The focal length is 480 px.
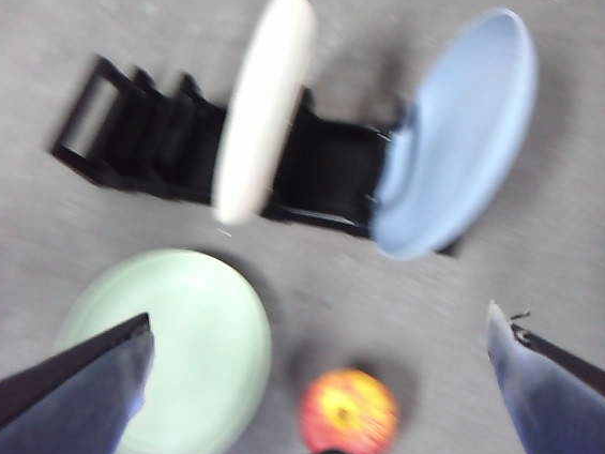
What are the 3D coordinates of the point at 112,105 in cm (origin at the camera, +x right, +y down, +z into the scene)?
(-19.6, -12.6, 51.6)

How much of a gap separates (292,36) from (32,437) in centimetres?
30.4

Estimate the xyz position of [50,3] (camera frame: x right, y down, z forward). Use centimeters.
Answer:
(-34.6, -30.8, 68.8)

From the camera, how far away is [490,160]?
279mm

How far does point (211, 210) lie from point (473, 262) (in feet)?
0.872

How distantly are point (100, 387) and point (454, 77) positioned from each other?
1.299 ft

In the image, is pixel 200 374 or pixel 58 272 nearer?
pixel 200 374

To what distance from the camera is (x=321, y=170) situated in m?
0.488

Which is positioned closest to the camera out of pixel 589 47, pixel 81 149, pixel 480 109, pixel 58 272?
pixel 480 109

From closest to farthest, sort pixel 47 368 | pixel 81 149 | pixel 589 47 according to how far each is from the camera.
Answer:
pixel 47 368 → pixel 589 47 → pixel 81 149

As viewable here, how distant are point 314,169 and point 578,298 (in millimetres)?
266

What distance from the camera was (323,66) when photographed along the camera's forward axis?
0.543 metres

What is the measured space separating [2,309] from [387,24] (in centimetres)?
51.5

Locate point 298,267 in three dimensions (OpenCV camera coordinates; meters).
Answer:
(-0.004, 0.039, 0.462)

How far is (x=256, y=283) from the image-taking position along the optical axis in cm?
46.6

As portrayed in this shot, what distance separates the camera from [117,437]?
0.360ft

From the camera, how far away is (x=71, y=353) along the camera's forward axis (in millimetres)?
103

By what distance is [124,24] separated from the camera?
638 mm

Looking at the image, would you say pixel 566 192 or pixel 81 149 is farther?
pixel 81 149

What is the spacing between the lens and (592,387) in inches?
3.52

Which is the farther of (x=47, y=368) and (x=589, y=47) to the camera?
(x=589, y=47)

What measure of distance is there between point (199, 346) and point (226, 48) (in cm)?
35.0

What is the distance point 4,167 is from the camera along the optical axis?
0.593m
